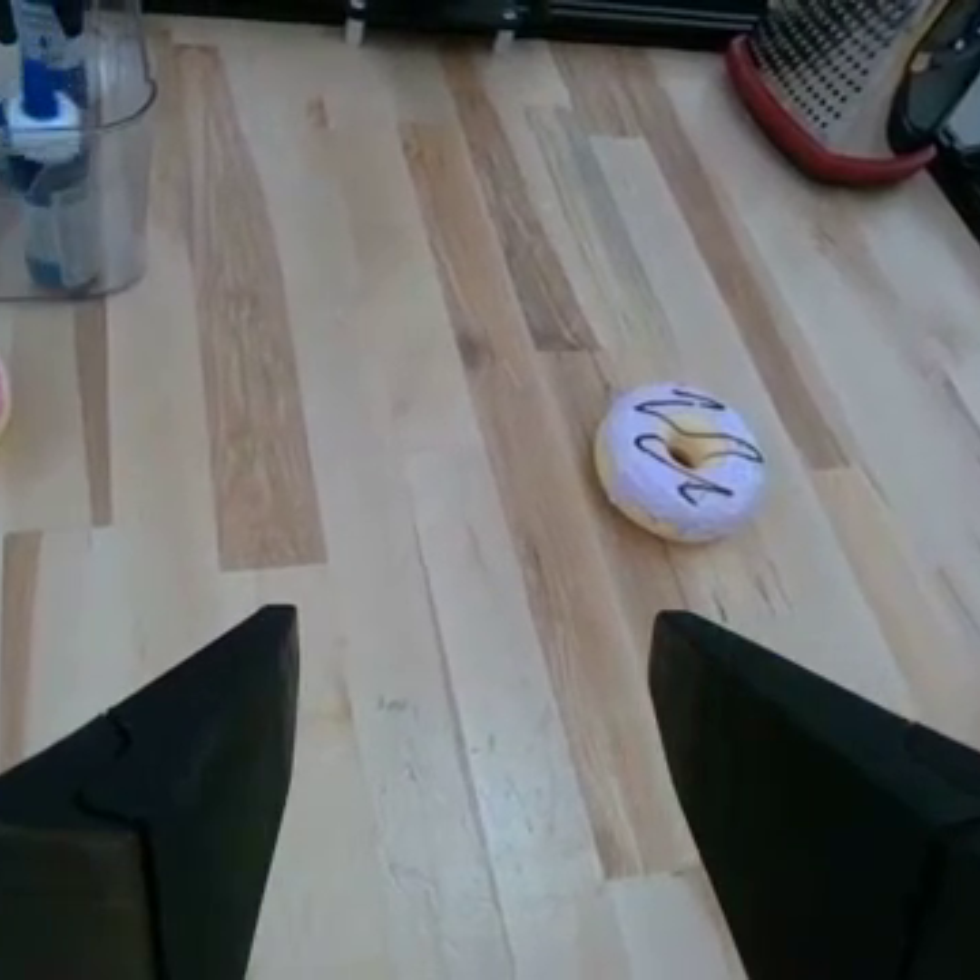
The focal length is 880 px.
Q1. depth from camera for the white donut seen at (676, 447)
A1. 0.431 m

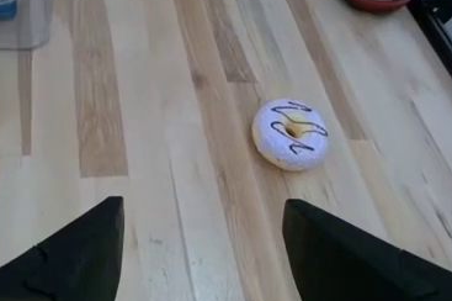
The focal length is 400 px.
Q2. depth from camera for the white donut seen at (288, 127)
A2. 0.432 m

